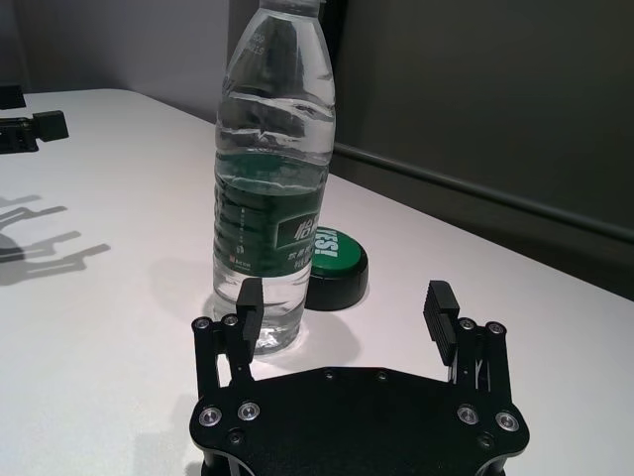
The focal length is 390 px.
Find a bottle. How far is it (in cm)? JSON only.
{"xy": [275, 111], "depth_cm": 16.1}
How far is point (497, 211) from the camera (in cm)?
88.2
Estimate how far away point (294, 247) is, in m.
0.20
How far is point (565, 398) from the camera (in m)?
0.25
